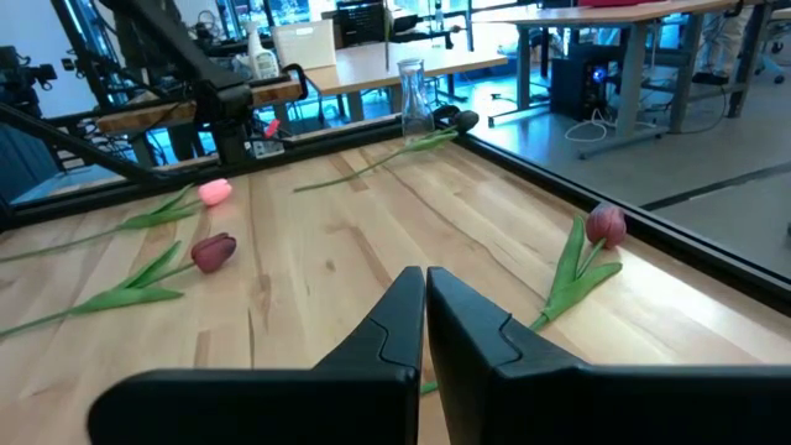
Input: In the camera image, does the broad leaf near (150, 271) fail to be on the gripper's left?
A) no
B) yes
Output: A
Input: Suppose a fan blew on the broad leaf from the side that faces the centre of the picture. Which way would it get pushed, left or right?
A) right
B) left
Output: B
